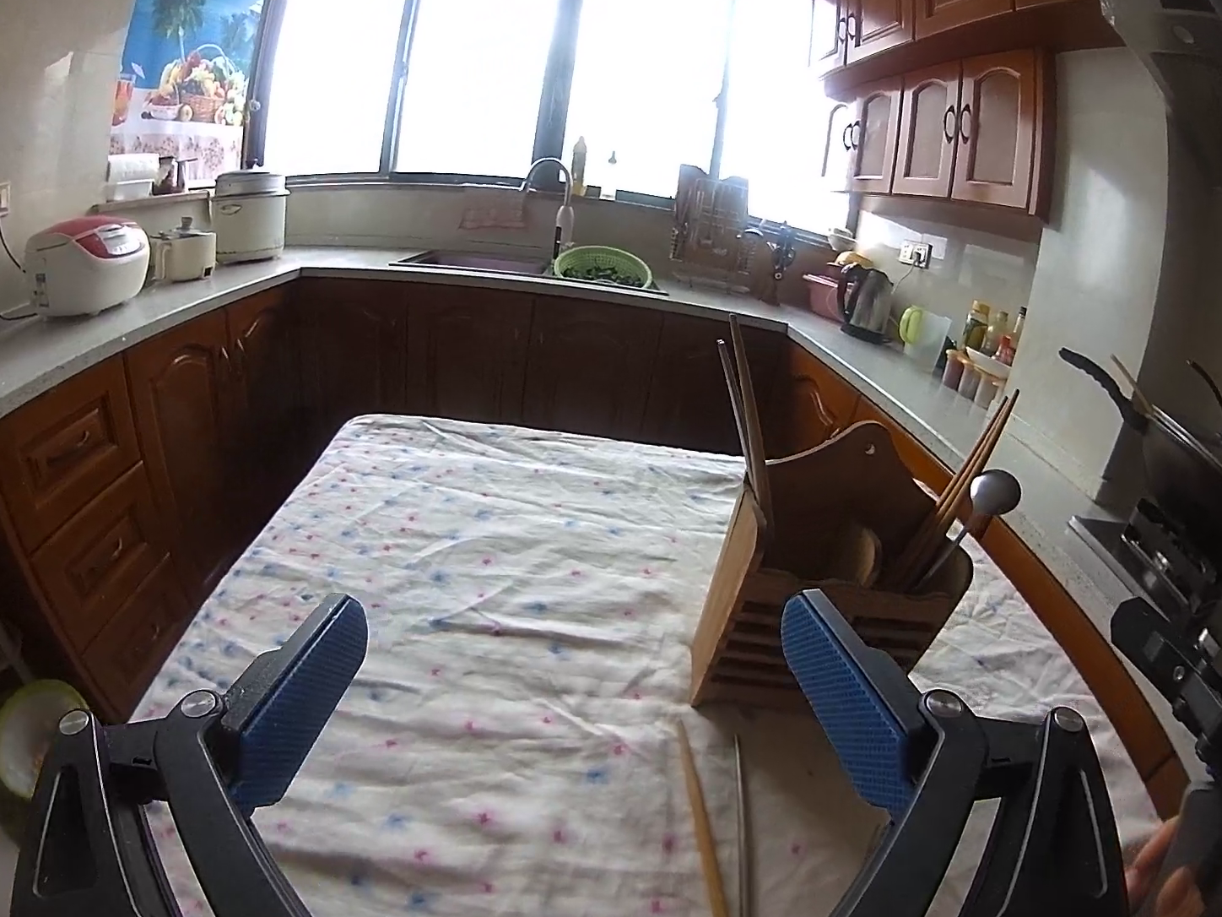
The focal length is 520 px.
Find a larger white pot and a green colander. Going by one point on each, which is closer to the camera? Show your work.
Larger white pot: pixel (251, 214), depth ~ 126.2 cm
Green colander: pixel (601, 267), depth ~ 163.9 cm
Comparison: 126.2 < 163.9
Answer: larger white pot
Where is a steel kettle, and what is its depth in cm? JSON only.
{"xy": [869, 303], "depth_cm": 134.8}
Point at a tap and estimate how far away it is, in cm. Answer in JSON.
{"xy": [564, 217], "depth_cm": 162.7}
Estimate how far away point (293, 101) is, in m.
1.679
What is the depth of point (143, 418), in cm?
77.8
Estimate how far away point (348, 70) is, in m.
1.636
